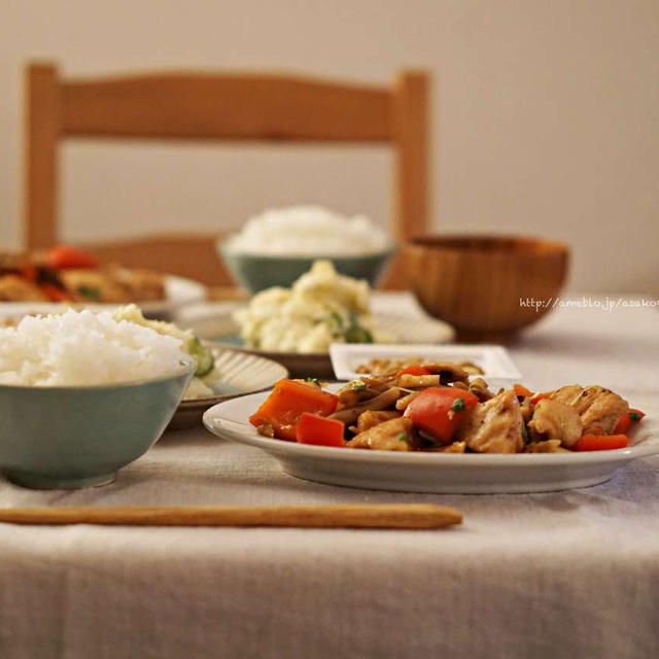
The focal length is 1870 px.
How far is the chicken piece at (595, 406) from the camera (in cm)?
91.9
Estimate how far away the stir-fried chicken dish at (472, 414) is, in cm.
90.3
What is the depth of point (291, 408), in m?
0.913
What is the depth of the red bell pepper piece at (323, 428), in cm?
89.2
